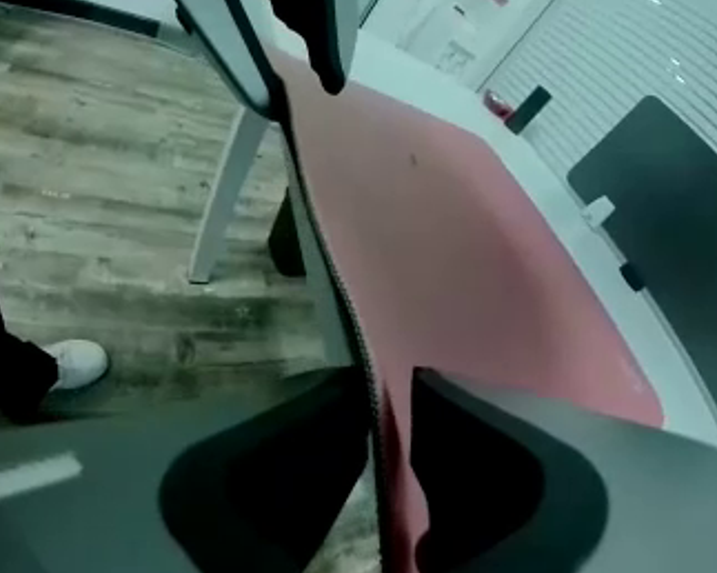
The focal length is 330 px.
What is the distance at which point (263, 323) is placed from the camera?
38.58 inches

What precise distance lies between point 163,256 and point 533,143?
3.361 ft

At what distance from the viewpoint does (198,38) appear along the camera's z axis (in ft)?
0.413

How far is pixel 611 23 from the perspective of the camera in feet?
1.450

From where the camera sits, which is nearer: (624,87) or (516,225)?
(516,225)

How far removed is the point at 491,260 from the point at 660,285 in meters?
0.428

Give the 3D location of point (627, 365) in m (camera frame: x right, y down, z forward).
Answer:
(0.260, 0.092, 0.281)

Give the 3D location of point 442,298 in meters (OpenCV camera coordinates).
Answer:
(0.050, 0.008, 0.200)

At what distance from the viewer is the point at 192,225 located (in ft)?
3.327

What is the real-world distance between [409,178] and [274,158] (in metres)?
1.228

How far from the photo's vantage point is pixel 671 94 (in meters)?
0.386

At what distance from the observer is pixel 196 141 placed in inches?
46.57

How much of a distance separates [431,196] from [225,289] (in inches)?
33.18

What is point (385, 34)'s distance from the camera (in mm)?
1639

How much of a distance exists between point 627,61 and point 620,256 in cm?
39.6

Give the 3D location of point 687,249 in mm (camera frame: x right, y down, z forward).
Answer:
(516, -29, 393)

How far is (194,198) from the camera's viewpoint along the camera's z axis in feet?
3.492

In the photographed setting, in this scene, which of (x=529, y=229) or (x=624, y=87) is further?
(x=624, y=87)

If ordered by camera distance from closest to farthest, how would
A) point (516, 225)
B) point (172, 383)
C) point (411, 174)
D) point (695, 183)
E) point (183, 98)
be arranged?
point (411, 174), point (516, 225), point (695, 183), point (172, 383), point (183, 98)

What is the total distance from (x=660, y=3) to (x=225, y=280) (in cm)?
127.7

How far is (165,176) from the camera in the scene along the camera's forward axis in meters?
1.044

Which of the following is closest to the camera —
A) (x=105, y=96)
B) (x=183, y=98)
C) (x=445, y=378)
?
(x=445, y=378)
